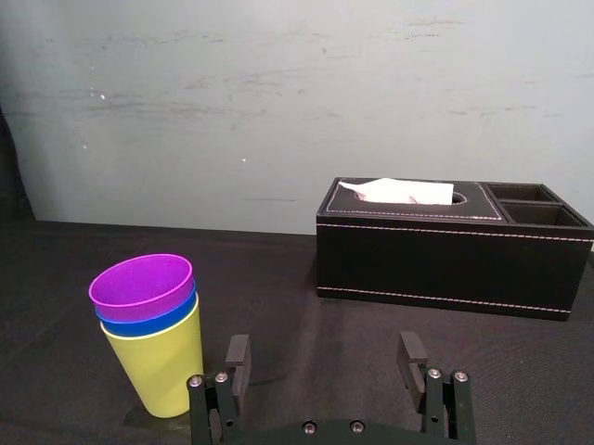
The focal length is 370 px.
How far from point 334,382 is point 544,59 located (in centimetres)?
62.5

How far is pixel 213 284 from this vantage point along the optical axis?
0.423 meters

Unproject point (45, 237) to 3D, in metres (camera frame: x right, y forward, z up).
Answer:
(-0.395, 0.559, -0.015)

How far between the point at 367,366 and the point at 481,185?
0.795 ft

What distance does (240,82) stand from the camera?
720 mm

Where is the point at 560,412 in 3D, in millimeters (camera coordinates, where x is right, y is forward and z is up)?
(182, 255, -130)

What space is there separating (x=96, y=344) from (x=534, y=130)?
28.74 inches

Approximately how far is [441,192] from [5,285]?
0.513 m

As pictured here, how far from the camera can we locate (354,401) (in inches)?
10.62

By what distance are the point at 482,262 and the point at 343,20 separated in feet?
1.660

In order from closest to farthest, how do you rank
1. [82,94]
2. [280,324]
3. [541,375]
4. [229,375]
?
[229,375] → [541,375] → [280,324] → [82,94]

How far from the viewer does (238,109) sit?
2.440 ft

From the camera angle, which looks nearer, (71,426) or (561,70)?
(71,426)

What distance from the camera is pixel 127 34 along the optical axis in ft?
2.403

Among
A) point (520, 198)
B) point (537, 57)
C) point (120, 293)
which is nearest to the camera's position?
point (120, 293)

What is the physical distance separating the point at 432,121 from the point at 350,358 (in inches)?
20.21

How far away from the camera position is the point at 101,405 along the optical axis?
0.901ft

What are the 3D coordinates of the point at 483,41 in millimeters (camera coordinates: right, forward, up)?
(302, 600, 311)

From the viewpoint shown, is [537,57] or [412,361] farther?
[537,57]

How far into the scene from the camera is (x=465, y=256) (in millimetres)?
334

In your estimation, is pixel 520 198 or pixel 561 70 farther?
pixel 561 70

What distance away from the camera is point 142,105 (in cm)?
78.7

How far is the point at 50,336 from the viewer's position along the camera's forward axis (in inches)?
13.77
